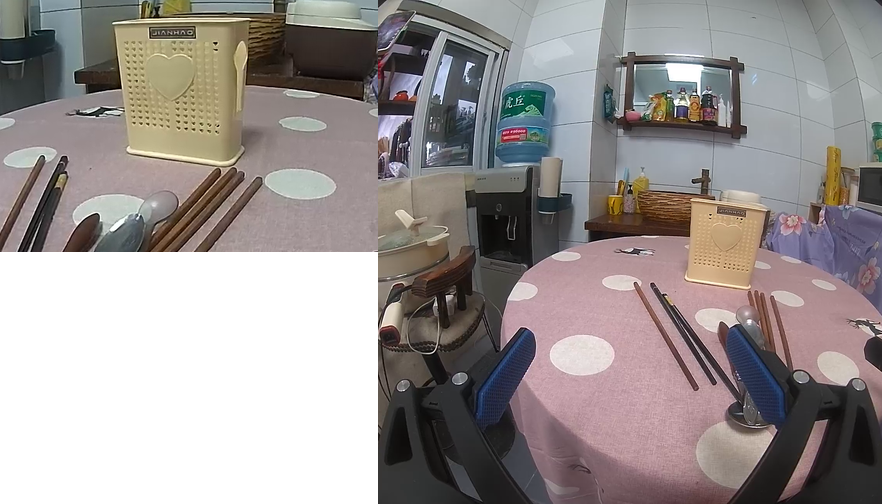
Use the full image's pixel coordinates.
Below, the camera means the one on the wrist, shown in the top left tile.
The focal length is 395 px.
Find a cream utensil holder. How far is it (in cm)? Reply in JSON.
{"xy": [182, 90], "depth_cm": 41.4}
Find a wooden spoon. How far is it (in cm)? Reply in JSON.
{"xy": [77, 243], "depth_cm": 27.2}
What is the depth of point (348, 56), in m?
0.86
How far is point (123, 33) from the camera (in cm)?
41.6
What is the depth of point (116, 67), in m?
1.12
